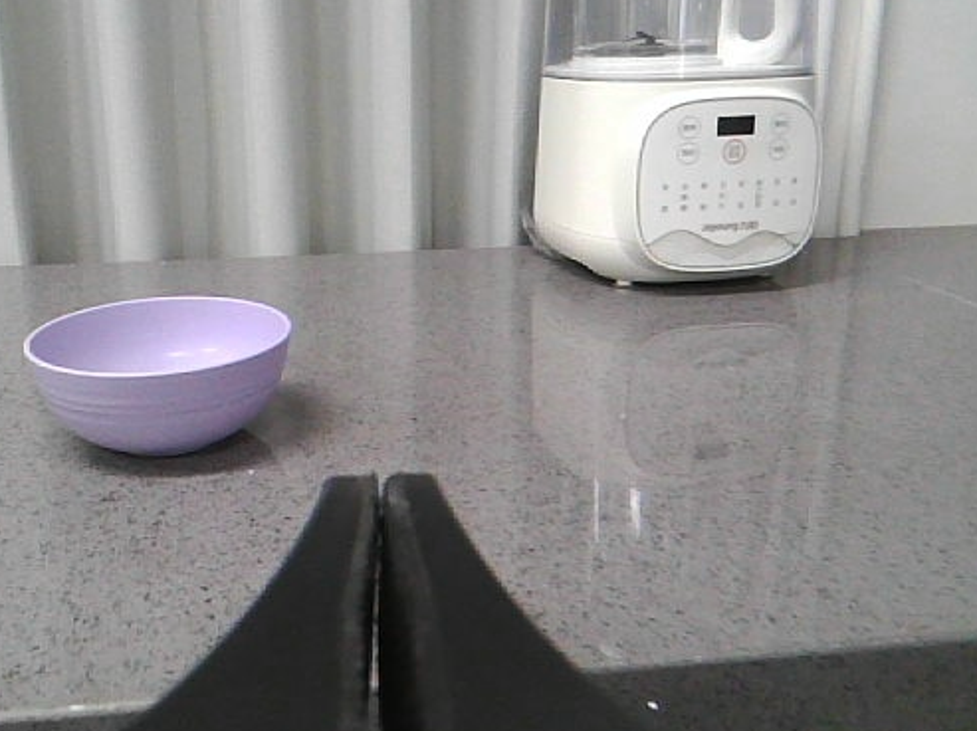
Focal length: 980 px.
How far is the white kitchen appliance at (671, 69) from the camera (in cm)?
76.4
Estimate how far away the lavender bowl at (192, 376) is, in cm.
45.8
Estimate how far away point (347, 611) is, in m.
0.085
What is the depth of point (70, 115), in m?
0.903
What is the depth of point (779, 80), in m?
0.745
